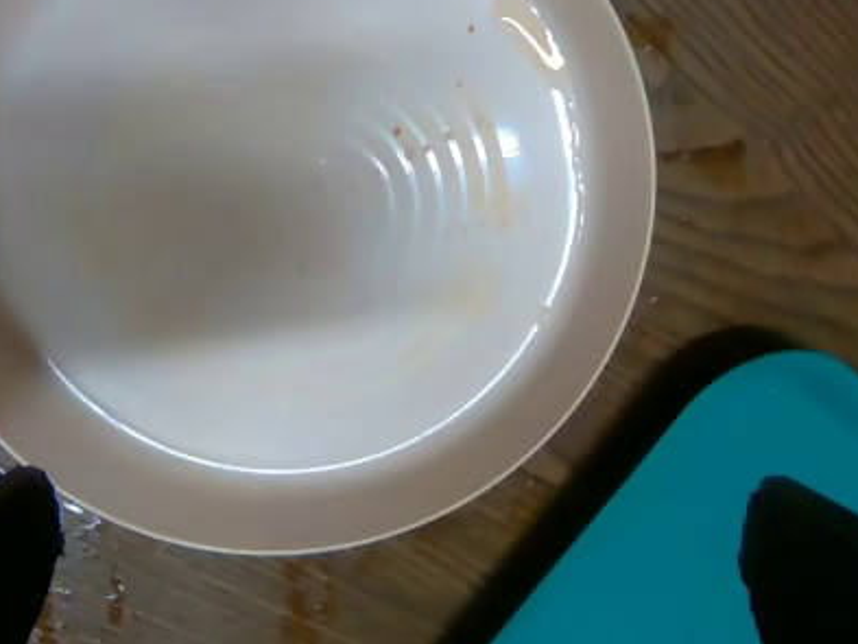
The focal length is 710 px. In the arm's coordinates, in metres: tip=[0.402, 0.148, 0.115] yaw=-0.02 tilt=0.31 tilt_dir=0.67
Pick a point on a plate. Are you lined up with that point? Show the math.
Plate: pixel (278, 188)
Spot straight below the gripper: (302, 274)
Gap right in the picture ≈ -0.005 m
Gap up in the picture ≈ 0.024 m
Picture right, in the arm's axes = (cos(yaw), sin(yaw)) = (cos(-0.02), sin(-0.02)) = (1.000, -0.020)
Picture up, in the arm's axes = (-sin(yaw), cos(yaw)) = (0.020, 1.000)
Move = gap right × picture right + gap up × picture up = -0.005 × (1.000, -0.020) + 0.024 × (0.020, 1.000) = (-0.005, 0.024) m
New position = tip + move = (0.402, 0.148) + (-0.005, 0.024) = (0.397, 0.172) m
Length of the move = √((-0.005)² + 0.024²) = 0.025 m
Lined up (within 0.02 m)? 0.025 ≥ 0.02, so no
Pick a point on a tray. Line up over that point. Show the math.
Tray: pixel (725, 461)
Spot straight below the gripper: (302, 274)
Gap right in the picture ≈ 0.158 m
Gap up in the picture ≈ -0.084 m
Picture right, in the arm's axes = (cos(yaw), sin(yaw)) = (cos(-0.02), sin(-0.02)) = (1.000, -0.020)
Picture up, in the arm's axes = (-sin(yaw), cos(yaw)) = (0.020, 1.000)
Move = gap right × picture right + gap up × picture up = 0.158 × (1.000, -0.020) + (-0.084) × (0.020, 1.000) = (0.156, -0.087) m
New position = tip + move = (0.402, 0.148) + (0.156, -0.087) = (0.558, 0.061) m
Length of the move = √(0.156² + (-0.087)²) = 0.179 m
Already lined up (within 0.02 m)? 0.179 ≥ 0.02, so no
